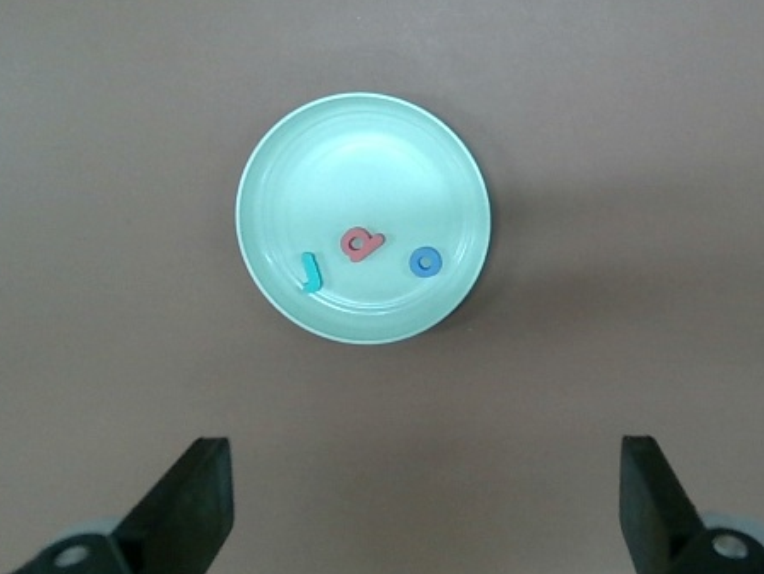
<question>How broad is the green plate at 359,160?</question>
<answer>19.7 centimetres</answer>
